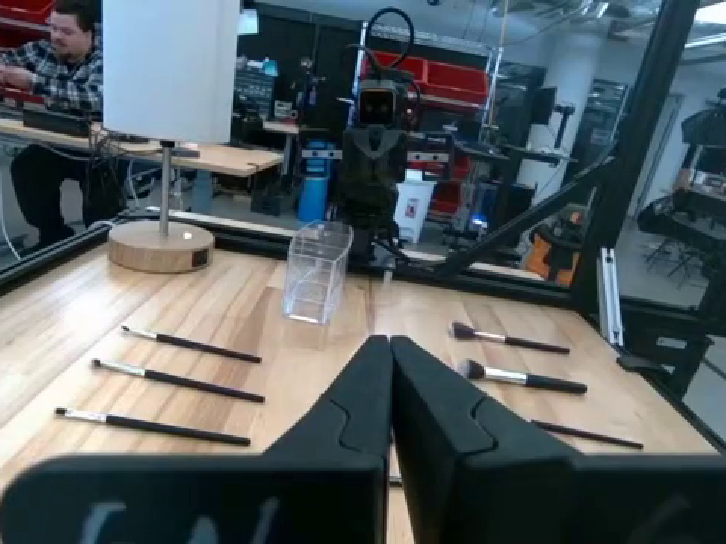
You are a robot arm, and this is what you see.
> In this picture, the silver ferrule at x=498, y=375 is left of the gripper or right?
right
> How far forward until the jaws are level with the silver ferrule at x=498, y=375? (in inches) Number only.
13.7
